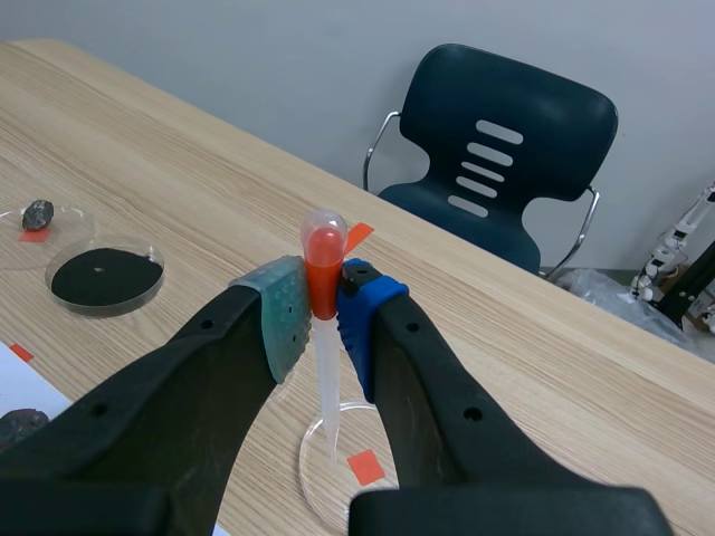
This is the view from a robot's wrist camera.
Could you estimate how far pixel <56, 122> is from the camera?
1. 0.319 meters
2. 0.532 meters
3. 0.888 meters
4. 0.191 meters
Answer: 2.
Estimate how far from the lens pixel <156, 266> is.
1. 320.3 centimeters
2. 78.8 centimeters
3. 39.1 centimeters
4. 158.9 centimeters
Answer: 3.
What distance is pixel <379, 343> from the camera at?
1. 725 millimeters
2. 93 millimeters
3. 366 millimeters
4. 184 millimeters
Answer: 2.
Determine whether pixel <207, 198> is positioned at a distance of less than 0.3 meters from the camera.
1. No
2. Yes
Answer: 1.
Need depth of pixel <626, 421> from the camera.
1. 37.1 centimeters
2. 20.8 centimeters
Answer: 1.
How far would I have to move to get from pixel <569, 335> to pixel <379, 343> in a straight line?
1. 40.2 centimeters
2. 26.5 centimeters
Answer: 1.
